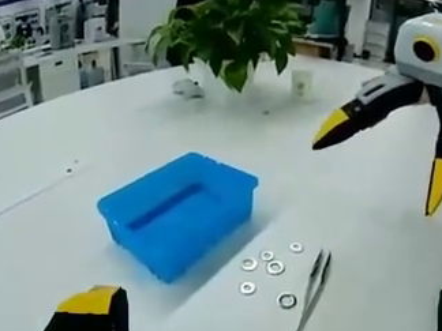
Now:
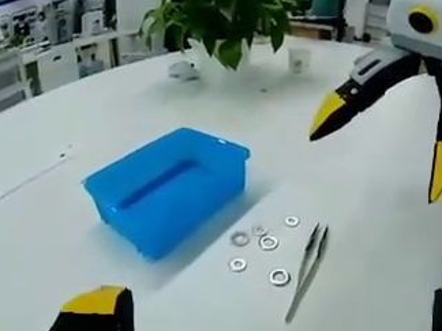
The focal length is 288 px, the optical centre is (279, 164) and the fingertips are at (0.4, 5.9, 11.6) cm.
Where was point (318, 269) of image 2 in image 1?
[322, 292]
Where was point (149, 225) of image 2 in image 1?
[160, 247]
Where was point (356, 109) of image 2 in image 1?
[359, 126]
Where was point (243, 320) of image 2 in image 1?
out of view
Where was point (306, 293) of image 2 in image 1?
[312, 315]
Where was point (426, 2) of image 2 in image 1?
[429, 32]
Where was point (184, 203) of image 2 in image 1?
[194, 227]
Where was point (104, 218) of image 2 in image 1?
[115, 239]
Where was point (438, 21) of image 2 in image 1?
[440, 50]
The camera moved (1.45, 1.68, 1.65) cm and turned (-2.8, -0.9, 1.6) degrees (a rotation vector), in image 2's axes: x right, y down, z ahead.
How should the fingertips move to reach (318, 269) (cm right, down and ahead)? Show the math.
In image 1: (322, 292)
Lens distortion: too large to triangulate
Depth ≈ 25.5 cm
Right of the camera ≈ 3.6 cm
Down from the camera ≈ 9.8 cm
From the fingertips = (right, down, depth) - fingertips = (3.6, 9.8, 25.5) - (0.4, 5.9, 11.6) = (3.2, 3.9, 13.9) cm
Is that point where the fingertips would close? no
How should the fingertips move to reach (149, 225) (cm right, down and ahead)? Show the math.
In image 1: (160, 247)
Lens distortion: too large to triangulate
Depth ≈ 22.6 cm
Right of the camera ≈ -11.2 cm
Down from the camera ≈ 5.3 cm
From the fingertips = (right, down, depth) - fingertips = (-11.2, 5.3, 22.6) - (0.4, 5.9, 11.6) = (-11.6, -0.6, 11.0) cm
Is that point where the fingertips would close? no
